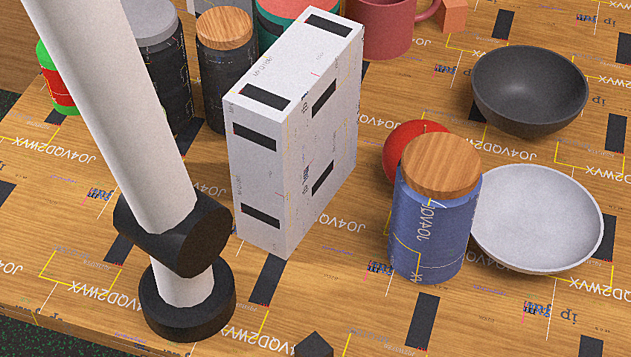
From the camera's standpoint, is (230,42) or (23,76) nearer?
(230,42)

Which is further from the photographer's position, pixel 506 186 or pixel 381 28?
pixel 381 28

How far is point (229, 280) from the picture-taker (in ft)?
2.535

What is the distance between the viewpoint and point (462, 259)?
80.4 cm

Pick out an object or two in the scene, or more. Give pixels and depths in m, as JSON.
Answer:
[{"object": "bowl", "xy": [528, 90], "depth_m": 0.981}]

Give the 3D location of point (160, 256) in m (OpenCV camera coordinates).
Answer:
(-0.125, 0.063, 0.673)

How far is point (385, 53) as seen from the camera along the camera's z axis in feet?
3.347

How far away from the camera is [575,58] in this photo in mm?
1032

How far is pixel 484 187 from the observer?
862 millimetres

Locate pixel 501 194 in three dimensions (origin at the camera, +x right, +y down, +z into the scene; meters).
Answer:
(0.195, 0.017, 0.872)

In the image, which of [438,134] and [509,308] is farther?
[509,308]

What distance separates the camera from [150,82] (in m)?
0.554

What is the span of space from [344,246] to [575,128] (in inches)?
12.45

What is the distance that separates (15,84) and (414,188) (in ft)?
6.113

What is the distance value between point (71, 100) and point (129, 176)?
0.385 metres

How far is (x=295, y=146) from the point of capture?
28.79 inches

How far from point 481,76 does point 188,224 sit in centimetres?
44.8

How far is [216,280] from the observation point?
77.3cm
